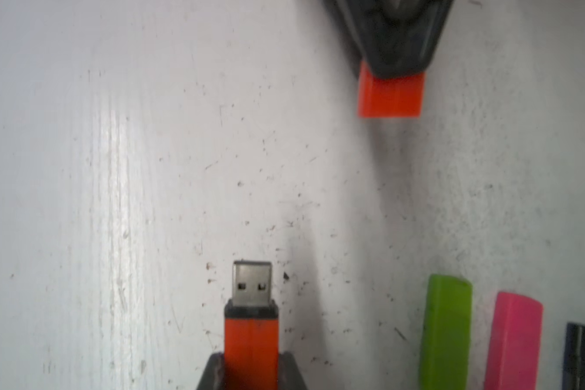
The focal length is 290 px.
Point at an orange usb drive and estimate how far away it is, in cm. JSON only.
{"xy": [251, 313], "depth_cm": 9.2}
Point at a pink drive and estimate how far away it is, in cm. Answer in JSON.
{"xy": [519, 311], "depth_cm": 14.7}
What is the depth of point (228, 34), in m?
0.17
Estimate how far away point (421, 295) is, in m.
0.15
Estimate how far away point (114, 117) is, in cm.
15.8
